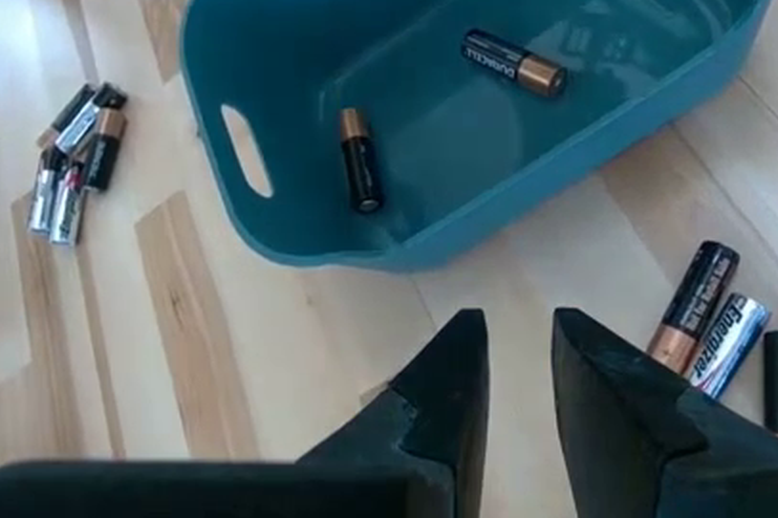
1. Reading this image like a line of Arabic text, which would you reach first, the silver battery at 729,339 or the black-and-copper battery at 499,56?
the silver battery
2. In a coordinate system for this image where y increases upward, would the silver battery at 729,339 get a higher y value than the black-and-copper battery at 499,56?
no
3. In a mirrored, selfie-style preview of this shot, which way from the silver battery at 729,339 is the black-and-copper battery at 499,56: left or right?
right
